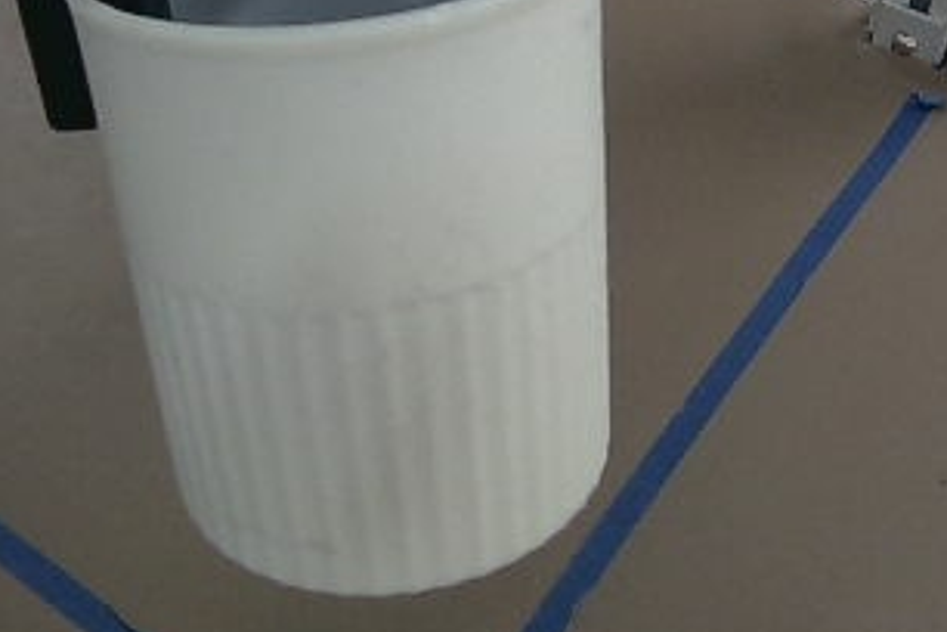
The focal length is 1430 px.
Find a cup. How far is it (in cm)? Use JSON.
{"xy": [351, 128], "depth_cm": 20.1}
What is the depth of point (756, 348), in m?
0.478
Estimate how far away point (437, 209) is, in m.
0.209
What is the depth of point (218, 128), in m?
0.203
